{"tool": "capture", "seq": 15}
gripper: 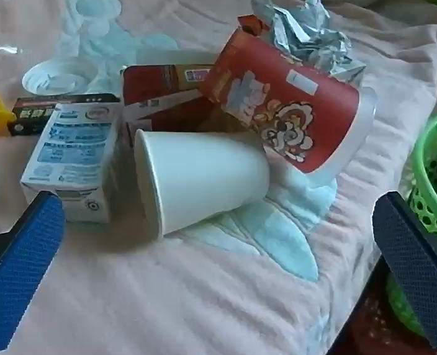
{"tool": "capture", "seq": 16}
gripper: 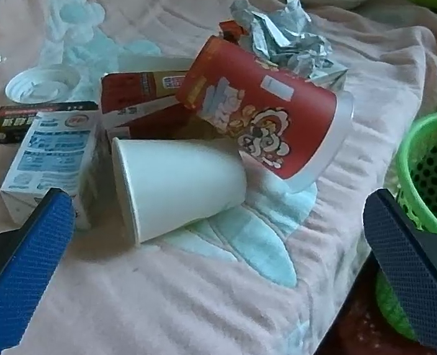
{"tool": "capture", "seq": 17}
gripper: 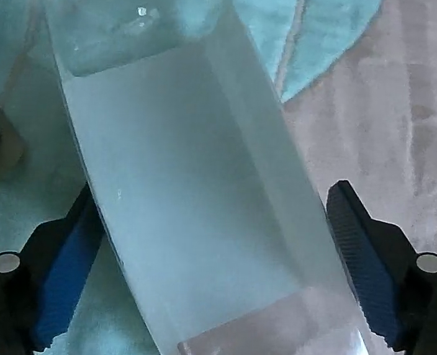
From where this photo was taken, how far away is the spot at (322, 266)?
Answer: 108 mm
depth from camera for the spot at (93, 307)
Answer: 120 mm
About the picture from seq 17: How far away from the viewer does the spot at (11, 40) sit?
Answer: 125 mm
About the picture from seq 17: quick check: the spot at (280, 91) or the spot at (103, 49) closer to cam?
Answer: The spot at (103, 49)
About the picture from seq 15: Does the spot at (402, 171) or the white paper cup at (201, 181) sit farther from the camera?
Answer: The spot at (402, 171)
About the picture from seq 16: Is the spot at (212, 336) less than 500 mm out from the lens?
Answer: Yes
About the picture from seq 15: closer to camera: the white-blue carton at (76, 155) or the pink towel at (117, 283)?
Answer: The pink towel
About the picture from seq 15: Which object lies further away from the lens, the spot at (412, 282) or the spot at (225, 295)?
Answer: The spot at (225, 295)
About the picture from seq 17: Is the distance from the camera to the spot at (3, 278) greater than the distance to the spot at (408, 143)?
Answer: No
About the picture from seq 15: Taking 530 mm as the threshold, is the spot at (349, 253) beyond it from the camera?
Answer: No
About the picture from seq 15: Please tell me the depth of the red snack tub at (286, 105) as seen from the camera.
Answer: 253 mm
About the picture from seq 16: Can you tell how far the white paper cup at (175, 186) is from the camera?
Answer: 249 mm
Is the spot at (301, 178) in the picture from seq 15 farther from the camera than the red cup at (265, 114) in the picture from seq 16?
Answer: Yes
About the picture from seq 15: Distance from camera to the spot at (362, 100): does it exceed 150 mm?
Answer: Yes
